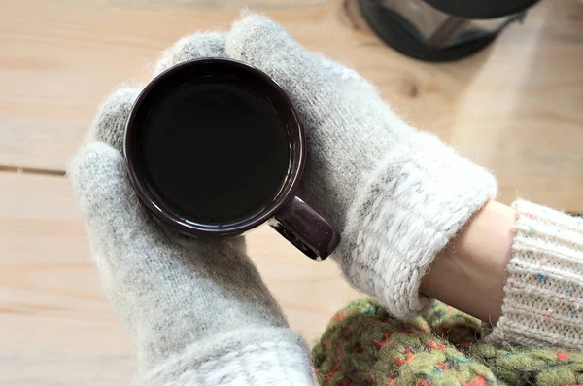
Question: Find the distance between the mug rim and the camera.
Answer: 43.9 centimeters.

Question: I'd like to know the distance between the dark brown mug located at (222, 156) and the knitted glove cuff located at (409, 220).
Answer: 10.1 centimeters.

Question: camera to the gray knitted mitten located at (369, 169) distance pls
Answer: 45.4 centimeters.

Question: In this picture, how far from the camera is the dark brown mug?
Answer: 45.1 centimeters.

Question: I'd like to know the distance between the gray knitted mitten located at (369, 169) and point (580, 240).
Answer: 11.1 centimeters.

